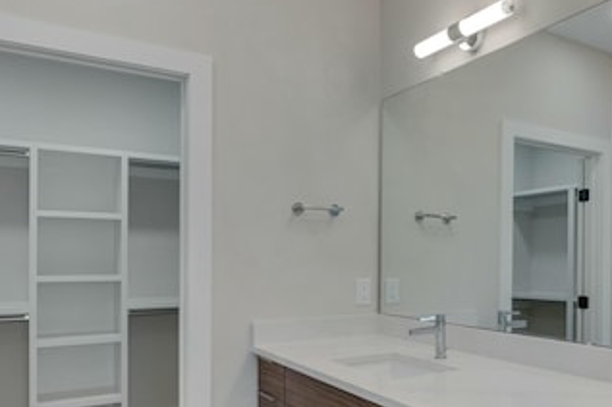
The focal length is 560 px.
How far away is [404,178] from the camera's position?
259 cm

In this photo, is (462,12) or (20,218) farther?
(20,218)

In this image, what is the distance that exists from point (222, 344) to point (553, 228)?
1.38 m

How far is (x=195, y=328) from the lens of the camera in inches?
90.8

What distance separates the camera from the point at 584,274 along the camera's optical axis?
5.48 feet

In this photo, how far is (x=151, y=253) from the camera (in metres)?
4.11

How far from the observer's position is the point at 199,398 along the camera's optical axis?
2.29 metres

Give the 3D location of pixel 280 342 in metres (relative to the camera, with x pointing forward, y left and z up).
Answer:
(2.41, 0.10, -0.59)

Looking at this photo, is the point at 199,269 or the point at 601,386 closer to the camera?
the point at 601,386

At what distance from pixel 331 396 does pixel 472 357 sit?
584 millimetres

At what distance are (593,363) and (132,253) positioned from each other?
3.22 m

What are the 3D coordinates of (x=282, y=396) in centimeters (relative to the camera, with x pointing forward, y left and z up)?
(215, 8, -74)

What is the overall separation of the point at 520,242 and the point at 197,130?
4.36 ft

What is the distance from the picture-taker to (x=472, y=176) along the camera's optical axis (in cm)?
222

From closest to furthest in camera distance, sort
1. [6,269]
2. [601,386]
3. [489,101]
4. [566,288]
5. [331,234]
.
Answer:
1. [601,386]
2. [566,288]
3. [489,101]
4. [331,234]
5. [6,269]

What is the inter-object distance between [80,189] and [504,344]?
299cm

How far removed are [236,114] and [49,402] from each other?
7.46 feet

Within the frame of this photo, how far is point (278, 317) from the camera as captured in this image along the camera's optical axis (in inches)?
96.8

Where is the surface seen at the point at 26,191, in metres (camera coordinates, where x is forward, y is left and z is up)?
(3.88, 1.66, 0.04)

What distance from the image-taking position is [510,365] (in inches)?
71.7

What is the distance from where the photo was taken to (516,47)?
198cm

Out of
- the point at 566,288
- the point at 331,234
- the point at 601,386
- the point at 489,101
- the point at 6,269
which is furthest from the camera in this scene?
the point at 6,269

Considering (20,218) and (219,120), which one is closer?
(219,120)
